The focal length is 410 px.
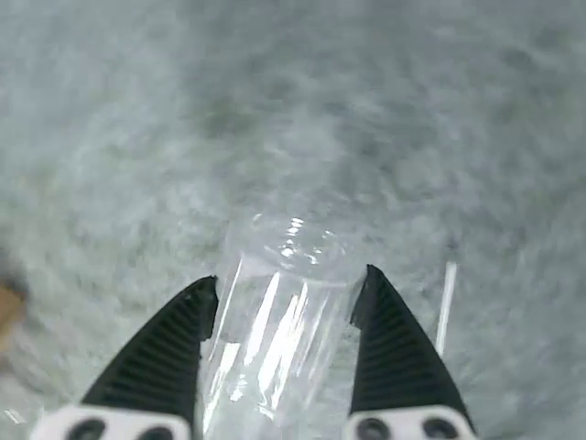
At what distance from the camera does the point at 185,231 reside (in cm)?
15.8

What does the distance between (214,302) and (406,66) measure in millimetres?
94

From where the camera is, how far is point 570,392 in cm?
18.1

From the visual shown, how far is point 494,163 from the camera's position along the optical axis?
0.464 feet

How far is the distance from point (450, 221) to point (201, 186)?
0.300 feet

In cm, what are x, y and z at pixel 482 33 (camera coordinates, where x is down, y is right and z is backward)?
(-5.7, 5.5, -12.6)

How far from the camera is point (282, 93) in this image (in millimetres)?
136

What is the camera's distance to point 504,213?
148 millimetres

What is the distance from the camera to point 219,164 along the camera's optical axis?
147 millimetres

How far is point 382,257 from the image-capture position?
0.519 feet

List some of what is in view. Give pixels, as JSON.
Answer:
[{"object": "clear bottle", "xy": [278, 320]}]

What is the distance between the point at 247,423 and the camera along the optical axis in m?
0.199

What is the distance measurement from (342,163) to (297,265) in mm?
44

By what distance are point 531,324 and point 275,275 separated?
0.105 metres

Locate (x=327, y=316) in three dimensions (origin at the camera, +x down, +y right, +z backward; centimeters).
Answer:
(4.0, 1.1, -17.1)
